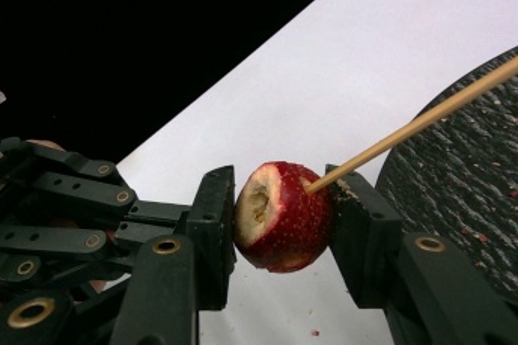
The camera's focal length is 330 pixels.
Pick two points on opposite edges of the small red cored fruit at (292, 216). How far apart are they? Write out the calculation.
Real size ≈ 2.6 cm
Edges: (237, 216), (332, 216)
Apparent size = 332 - 237 = 95 px
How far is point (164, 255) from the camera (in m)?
0.06
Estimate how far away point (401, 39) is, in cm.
27.1
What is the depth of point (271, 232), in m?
0.08
